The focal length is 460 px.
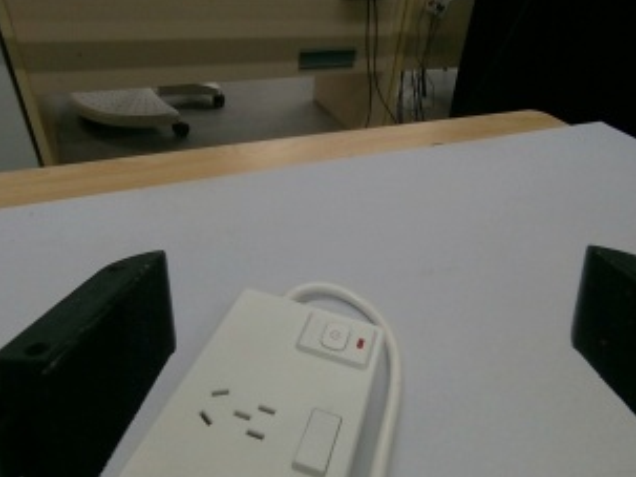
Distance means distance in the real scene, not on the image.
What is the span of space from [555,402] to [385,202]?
8.10 inches

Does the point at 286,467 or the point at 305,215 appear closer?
the point at 286,467

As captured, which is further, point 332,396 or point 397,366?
point 397,366

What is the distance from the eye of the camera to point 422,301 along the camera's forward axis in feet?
0.99

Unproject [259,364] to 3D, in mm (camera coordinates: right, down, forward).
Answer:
(-29, 61, 221)

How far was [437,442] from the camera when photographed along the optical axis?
222 mm

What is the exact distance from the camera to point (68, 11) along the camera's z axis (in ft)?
3.79

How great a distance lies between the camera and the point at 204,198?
37.5cm

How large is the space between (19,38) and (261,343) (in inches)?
50.49

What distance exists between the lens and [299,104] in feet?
7.25

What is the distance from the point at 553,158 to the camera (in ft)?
1.67

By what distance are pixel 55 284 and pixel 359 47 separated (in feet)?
5.03

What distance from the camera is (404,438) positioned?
0.22 meters

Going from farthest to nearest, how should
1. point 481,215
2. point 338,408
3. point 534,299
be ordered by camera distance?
point 481,215
point 534,299
point 338,408

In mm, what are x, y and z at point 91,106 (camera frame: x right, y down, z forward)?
(-831, -485, 1668)

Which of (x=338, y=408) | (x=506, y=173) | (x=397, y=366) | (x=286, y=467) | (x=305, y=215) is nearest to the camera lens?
(x=286, y=467)

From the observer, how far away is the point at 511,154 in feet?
1.65

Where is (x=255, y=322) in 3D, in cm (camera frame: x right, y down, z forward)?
(-3.4, 4.5, 24.3)

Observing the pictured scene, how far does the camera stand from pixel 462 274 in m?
0.33

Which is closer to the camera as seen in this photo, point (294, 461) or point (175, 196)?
point (294, 461)

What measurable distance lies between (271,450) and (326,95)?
83.16 inches

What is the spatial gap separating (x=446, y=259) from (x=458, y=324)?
6.6cm

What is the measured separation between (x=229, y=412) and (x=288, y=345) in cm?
4.6
